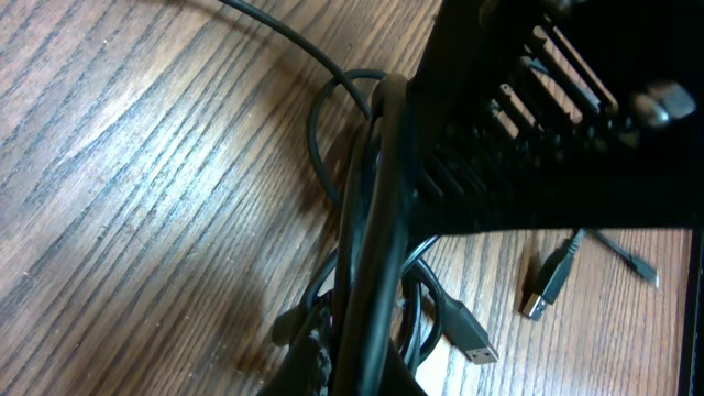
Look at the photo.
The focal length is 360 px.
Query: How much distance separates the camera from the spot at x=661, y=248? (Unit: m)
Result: It's about 0.260 m away.
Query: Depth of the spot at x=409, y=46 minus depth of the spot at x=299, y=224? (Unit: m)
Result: 0.039 m farther.
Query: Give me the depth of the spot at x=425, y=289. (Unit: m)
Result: That's 0.170 m.
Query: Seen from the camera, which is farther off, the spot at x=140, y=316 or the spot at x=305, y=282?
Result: It's the spot at x=305, y=282.
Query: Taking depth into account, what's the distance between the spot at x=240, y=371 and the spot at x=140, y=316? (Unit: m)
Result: That's roughly 0.041 m.
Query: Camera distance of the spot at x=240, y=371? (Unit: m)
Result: Depth: 0.133 m.
